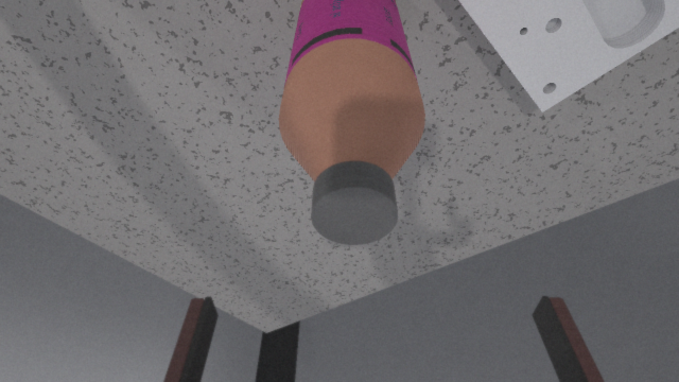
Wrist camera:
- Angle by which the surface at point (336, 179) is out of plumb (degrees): 0°
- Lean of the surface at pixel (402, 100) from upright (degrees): 29°
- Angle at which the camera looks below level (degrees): 45°
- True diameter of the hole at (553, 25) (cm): 1 centimetre
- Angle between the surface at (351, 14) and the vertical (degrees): 0°
